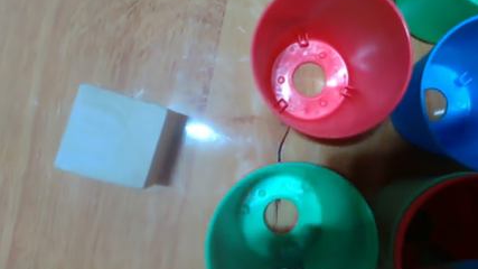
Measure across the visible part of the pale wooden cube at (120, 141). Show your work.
Real size: about 4.5 cm
Opposite edges: (108, 181), (133, 99)
Size in pixels = sqrt((133 - 108)^2 + (181 - 99)^2) = 86 px
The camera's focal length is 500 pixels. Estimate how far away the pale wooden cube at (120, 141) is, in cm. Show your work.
Distance from the camera = focal length * real size / size in pixels = 500 * 4.5 / 86 = 26.2 cm
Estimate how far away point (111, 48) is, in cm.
32.3
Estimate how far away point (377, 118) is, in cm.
24.1
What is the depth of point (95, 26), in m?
0.32
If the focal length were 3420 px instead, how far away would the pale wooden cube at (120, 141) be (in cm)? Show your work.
Distance from the camera = focal length * real size / size in pixels = 3420 * 4.5 / 86 = 179.0 cm
